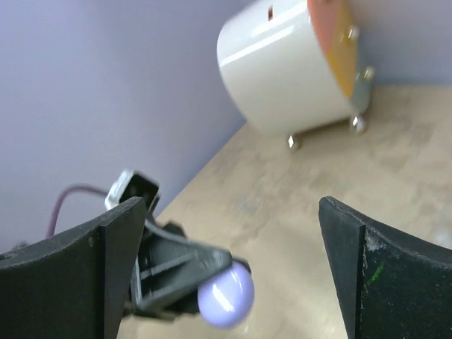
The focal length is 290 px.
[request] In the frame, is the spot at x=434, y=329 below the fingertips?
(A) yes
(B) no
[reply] A
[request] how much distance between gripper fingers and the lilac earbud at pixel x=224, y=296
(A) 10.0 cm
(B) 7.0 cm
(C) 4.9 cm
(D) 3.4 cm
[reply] A
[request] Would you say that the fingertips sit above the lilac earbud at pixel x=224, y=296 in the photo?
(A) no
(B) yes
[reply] B
